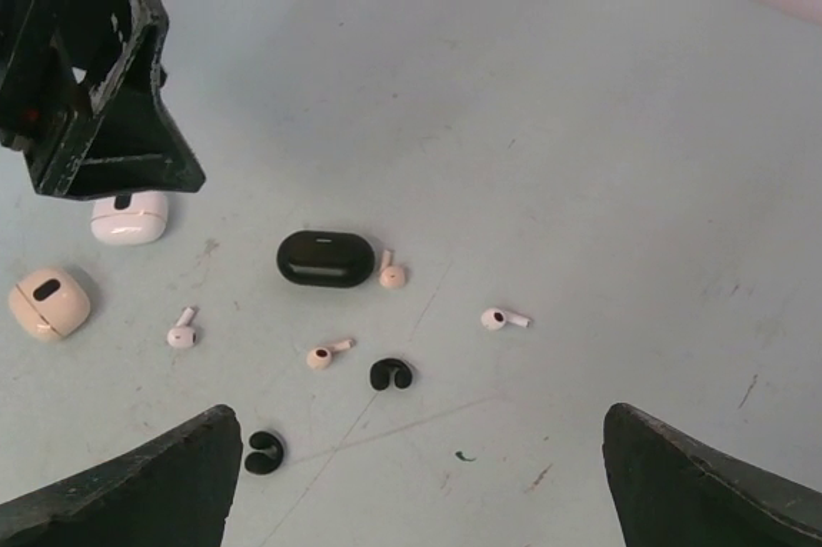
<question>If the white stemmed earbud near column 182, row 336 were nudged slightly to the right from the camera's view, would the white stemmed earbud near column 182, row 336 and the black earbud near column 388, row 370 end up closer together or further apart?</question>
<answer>closer together</answer>
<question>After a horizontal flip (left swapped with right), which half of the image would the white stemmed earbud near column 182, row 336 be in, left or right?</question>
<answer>right</answer>
